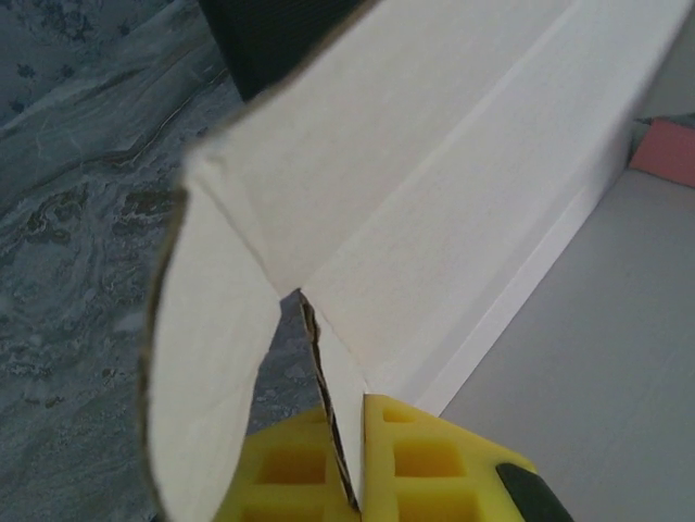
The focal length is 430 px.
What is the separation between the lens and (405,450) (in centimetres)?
7.0

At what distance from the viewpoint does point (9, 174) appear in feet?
1.08

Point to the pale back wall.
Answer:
(434, 196)

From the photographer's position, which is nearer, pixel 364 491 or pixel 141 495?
pixel 364 491

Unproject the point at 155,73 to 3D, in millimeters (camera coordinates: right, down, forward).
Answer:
(-162, -155, 348)

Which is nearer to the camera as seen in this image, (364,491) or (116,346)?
(364,491)

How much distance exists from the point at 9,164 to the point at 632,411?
1.462ft

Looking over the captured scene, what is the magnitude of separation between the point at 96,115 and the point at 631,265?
1.269 feet

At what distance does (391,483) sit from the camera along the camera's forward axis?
0.06 metres

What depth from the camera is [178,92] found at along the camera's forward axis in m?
0.33

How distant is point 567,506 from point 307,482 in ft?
0.51

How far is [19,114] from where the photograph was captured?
36.2 centimetres

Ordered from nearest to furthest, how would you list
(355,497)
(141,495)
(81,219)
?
(355,497) → (141,495) → (81,219)

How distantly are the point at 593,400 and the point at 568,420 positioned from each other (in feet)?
0.05

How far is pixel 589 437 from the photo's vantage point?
0.591 ft

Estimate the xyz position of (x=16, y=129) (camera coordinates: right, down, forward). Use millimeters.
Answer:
(-281, -110, 353)

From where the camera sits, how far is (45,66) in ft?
1.21

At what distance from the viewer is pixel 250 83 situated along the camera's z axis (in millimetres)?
223
